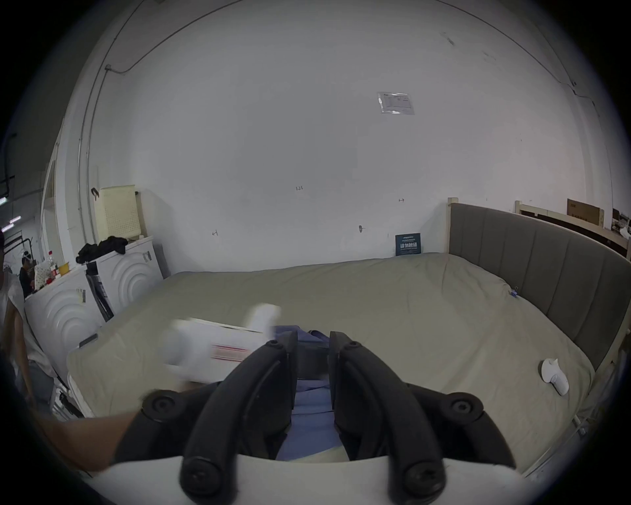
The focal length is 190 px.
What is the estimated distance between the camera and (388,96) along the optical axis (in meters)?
0.84

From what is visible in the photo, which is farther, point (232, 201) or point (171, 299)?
point (232, 201)

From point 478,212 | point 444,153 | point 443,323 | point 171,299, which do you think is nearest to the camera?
point 443,323

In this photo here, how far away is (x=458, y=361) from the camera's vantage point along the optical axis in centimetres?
32.1

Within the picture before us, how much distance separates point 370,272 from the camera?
2.984ft

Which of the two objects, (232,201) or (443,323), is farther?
(232,201)

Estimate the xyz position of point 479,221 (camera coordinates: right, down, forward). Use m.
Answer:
(0.800, -0.156, 0.673)

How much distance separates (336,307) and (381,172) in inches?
32.27

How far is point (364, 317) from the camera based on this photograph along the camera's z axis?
57.9 centimetres

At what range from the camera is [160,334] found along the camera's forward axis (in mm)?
528

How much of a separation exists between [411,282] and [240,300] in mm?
761

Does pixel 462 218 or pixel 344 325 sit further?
pixel 462 218

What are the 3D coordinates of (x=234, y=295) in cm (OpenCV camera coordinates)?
(-38.9, 20.6, 83.0)

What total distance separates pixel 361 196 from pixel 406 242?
411 millimetres

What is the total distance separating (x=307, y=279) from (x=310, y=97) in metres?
1.09

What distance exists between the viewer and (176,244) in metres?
1.25

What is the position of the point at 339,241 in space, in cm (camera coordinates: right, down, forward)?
(15.0, -6.9, 114.4)

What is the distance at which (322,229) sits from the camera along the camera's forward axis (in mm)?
1131

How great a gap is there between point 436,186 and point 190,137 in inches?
68.29

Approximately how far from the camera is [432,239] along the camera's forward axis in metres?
1.09

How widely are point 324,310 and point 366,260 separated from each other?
538mm

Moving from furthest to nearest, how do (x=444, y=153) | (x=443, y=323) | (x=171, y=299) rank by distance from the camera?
(x=444, y=153)
(x=171, y=299)
(x=443, y=323)

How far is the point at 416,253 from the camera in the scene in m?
1.13
